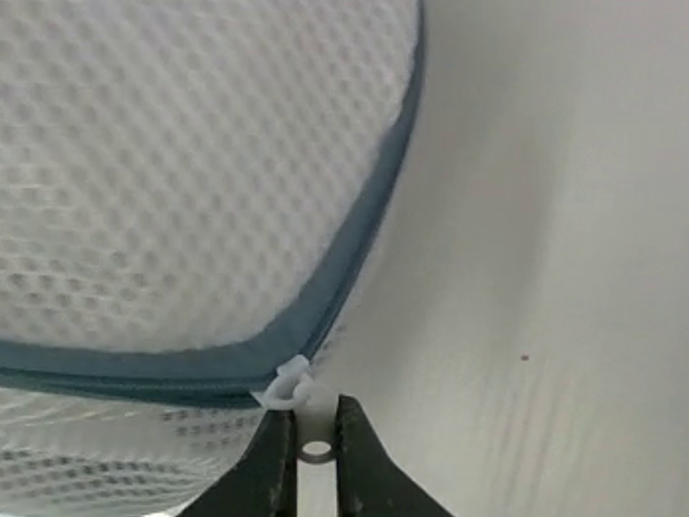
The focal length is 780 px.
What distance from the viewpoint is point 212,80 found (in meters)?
0.143

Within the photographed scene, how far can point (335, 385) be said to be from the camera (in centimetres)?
27.1

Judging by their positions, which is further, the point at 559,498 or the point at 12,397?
the point at 559,498

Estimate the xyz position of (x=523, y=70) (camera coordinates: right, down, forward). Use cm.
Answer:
(6.2, -6.5, 27.5)

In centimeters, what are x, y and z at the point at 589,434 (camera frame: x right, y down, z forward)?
(8.3, 6.0, 26.1)

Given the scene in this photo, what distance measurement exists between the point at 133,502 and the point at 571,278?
166mm

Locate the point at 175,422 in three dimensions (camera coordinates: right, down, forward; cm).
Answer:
(-3.3, 3.2, 15.0)

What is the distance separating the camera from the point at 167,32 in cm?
14.0

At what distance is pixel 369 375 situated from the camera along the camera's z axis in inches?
10.64

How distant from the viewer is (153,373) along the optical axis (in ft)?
0.451

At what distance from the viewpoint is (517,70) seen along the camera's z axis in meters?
0.275

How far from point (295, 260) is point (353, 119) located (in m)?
0.032

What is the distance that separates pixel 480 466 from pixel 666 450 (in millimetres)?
62

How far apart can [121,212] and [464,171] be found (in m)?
0.162

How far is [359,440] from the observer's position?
0.118m

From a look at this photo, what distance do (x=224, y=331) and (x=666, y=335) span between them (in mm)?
176

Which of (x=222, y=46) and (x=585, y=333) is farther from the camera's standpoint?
(x=585, y=333)

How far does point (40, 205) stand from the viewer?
0.427 feet

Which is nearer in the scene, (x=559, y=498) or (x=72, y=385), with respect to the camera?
(x=72, y=385)

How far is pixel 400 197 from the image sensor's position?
0.275 metres

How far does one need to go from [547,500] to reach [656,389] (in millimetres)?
52
